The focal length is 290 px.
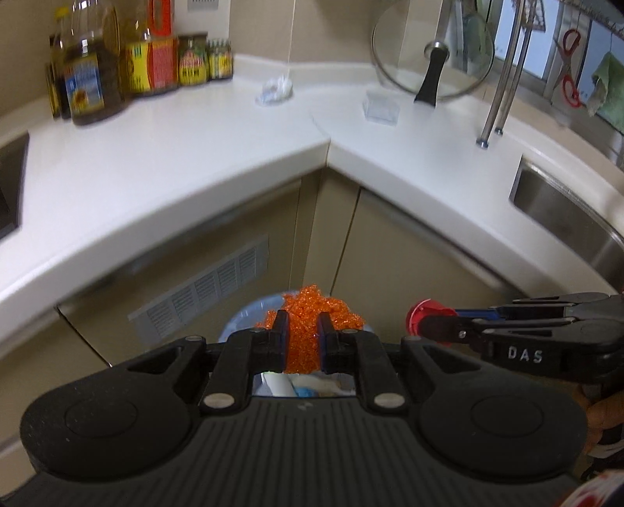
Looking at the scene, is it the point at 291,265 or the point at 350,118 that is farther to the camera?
the point at 291,265

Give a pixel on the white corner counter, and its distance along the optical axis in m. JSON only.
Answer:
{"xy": [194, 148], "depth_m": 0.318}

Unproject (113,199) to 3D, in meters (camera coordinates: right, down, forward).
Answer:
(-0.186, -0.047, 0.237)

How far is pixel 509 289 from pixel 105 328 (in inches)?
18.78

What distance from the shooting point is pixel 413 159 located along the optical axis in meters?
0.363

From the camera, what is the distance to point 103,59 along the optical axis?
1.043 ft

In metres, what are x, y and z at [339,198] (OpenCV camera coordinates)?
(0.053, -0.074, 0.434)

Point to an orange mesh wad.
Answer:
(312, 312)

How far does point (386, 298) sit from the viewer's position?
45.6cm

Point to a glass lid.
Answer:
(433, 62)

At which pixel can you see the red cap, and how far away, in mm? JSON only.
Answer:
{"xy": [423, 312], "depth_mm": 189}

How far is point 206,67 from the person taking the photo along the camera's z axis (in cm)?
51.6

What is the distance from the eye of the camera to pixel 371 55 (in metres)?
0.639

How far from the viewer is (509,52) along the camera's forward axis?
338 mm

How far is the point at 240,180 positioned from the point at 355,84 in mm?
536

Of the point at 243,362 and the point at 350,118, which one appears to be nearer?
the point at 243,362

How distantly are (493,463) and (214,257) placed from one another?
0.358m

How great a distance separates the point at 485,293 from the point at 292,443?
0.353 m

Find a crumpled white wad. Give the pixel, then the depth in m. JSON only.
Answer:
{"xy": [274, 89], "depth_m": 0.450}

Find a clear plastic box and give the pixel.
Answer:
[381, 107]

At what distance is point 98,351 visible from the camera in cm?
27.3

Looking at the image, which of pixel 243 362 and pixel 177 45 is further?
pixel 177 45

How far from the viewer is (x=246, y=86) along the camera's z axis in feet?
1.777
